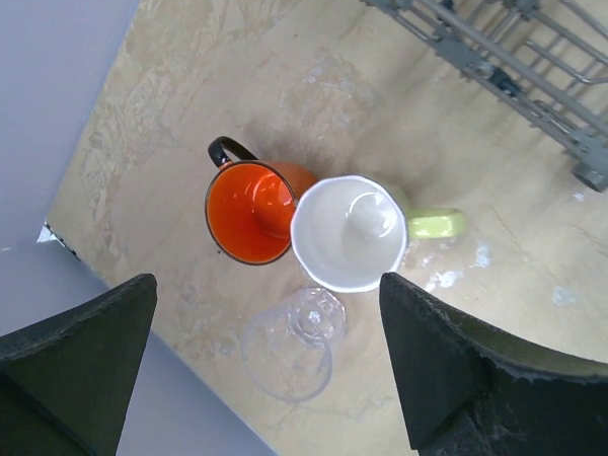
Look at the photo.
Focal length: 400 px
If the robot pushed the orange mug at pixel (248, 213) sideways toward the yellow-green mug at pixel (350, 231), would it push to the left or right, as seen by the camera?

right

A gripper sweeps horizontally across the image from the left edge to the right edge. Which does it pass first, the yellow-green mug at pixel (350, 231) or the orange mug at pixel (248, 213)?

the orange mug

